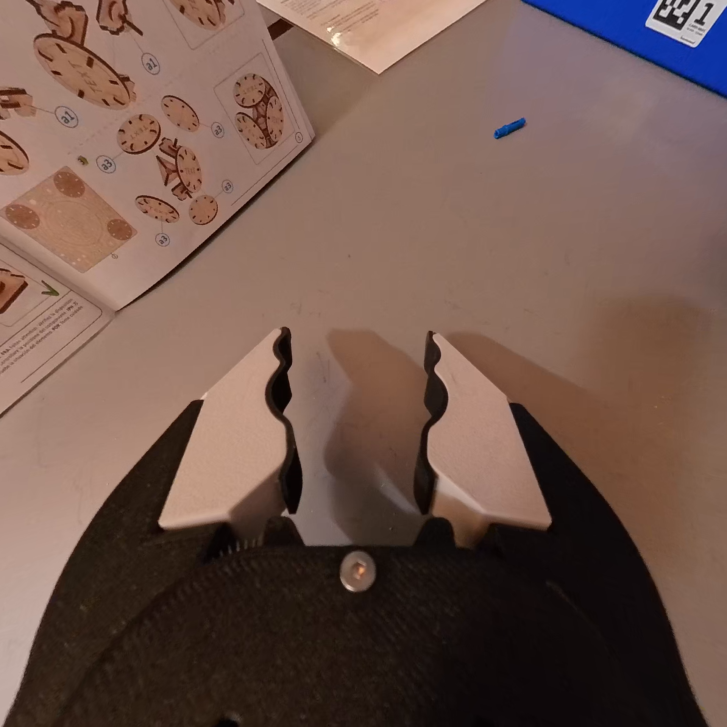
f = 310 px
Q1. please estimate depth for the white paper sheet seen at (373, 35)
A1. The camera is 27.0 centimetres from the white paper sheet seen at (373, 35).

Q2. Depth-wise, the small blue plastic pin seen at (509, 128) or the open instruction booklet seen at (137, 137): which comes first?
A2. The open instruction booklet is closer to the camera.

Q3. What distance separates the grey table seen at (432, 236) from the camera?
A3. It's 19.6 centimetres away.

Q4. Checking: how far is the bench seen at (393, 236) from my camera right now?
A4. About 19.8 centimetres.

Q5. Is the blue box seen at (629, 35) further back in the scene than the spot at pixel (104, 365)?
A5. yes

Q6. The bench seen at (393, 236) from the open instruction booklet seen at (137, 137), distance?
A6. That's roughly 14.7 centimetres.

